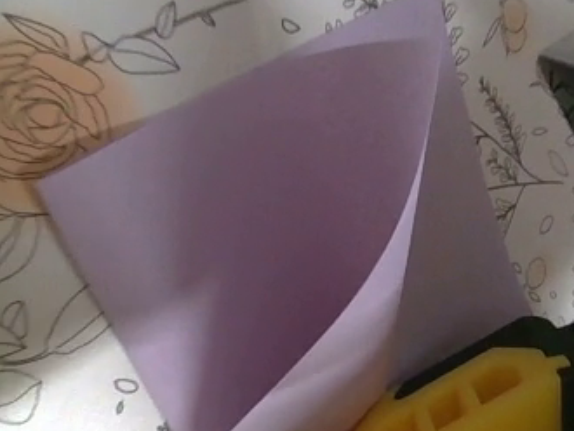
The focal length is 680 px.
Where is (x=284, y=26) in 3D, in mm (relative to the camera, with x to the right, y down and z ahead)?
(0, -36, 131)

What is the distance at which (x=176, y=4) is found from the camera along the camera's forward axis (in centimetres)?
11.9

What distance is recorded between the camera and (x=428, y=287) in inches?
6.30

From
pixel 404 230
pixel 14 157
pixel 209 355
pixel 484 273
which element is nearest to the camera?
pixel 14 157

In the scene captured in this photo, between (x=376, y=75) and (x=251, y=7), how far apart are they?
3.2 centimetres

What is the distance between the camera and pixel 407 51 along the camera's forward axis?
149 millimetres

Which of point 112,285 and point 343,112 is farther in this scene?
point 343,112

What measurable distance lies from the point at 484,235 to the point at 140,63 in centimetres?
9.7

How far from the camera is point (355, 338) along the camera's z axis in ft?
0.472

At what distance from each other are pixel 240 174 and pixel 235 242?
0.042ft

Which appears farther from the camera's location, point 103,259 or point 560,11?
point 560,11

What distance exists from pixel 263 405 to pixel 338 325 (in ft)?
0.074

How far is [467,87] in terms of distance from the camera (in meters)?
0.162

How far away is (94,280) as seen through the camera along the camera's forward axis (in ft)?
0.374

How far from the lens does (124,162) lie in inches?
4.51

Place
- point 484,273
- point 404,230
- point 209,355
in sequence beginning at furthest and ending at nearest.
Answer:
point 484,273 > point 404,230 > point 209,355

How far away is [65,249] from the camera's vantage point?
111mm

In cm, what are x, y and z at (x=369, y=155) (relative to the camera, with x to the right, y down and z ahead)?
(1.7, -1.2, 14.4)

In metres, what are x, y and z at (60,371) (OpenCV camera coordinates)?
(-0.038, 0.026, 0.112)

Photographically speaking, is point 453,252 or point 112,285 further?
point 453,252

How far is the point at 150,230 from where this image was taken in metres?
0.118

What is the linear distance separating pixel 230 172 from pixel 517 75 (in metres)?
0.088

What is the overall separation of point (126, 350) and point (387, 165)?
0.218 feet
